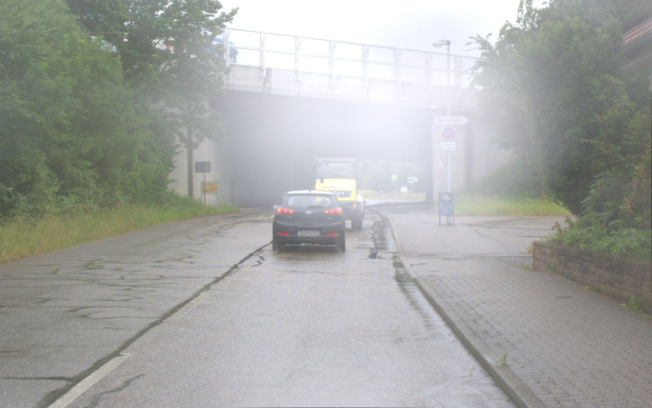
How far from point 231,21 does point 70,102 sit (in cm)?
2578

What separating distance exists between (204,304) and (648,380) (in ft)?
23.5

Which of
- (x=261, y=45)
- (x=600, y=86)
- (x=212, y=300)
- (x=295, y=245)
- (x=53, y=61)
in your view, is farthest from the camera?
(x=261, y=45)

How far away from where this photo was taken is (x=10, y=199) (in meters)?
31.6

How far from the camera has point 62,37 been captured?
36257 millimetres

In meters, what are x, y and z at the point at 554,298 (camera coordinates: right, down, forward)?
(2.83, 1.19, 14.26)

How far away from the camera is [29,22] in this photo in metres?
31.4

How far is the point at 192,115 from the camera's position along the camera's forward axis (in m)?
61.3

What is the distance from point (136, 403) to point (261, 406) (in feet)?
2.84

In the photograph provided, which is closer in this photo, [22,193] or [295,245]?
[295,245]

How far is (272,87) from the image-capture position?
72.8 meters

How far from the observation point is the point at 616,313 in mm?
12638

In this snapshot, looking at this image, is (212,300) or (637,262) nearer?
(637,262)

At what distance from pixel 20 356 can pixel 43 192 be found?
2280 centimetres

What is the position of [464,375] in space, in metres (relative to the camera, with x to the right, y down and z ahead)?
(1.15, 1.43, 9.56)

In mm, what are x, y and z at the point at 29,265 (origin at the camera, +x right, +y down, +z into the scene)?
(-5407, 1185, 21338)

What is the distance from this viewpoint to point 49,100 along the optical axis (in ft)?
99.5

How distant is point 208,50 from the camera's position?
58.6 metres

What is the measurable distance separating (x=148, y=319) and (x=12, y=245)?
1076 cm

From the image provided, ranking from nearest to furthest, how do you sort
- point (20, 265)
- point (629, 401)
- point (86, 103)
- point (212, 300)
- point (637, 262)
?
point (629, 401) → point (637, 262) → point (212, 300) → point (20, 265) → point (86, 103)

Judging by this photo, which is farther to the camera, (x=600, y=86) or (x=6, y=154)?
(x=6, y=154)

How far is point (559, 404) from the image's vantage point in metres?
7.96

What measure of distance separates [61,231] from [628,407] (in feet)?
70.4
